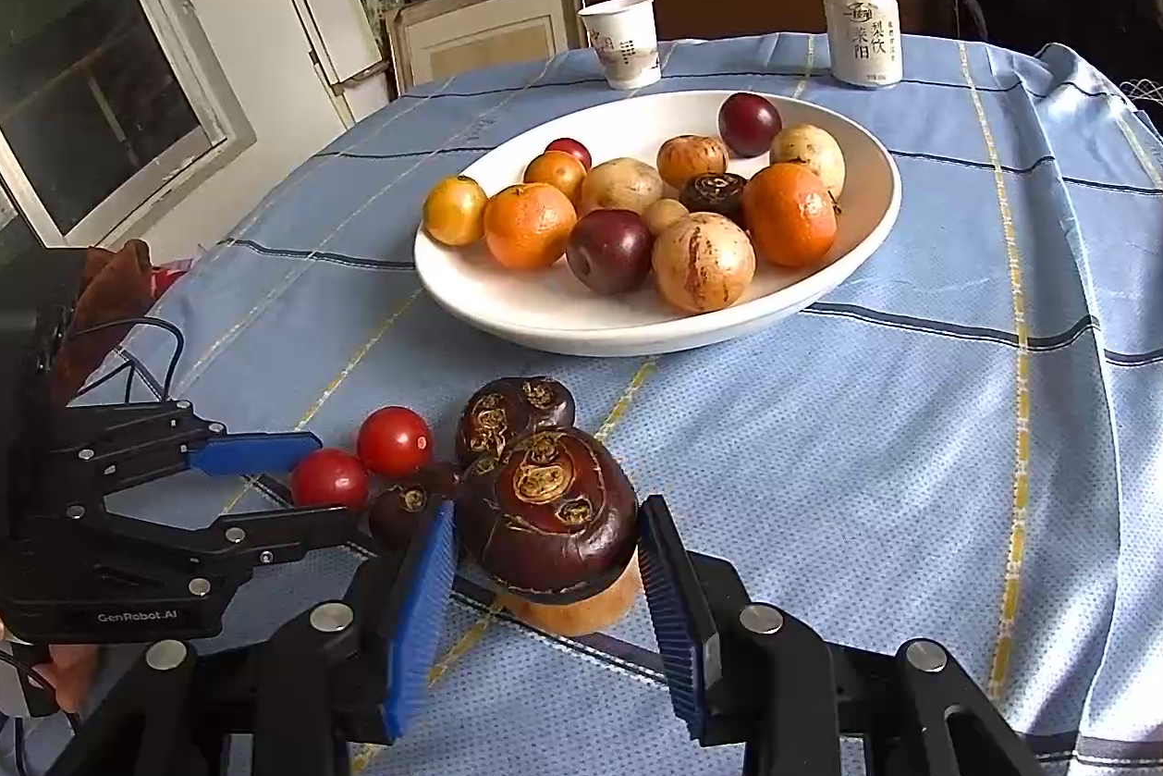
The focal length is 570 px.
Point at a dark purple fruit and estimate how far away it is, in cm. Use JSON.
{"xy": [609, 247], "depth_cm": 23.8}
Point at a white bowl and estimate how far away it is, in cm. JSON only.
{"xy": [543, 310], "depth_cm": 26.6}
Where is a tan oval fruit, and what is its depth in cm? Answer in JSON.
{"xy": [702, 255], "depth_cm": 21.4}
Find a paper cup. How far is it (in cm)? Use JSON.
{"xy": [619, 26], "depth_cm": 45.2}
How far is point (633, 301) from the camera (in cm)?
25.3
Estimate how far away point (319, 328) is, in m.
0.339
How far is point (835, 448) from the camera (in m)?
0.181
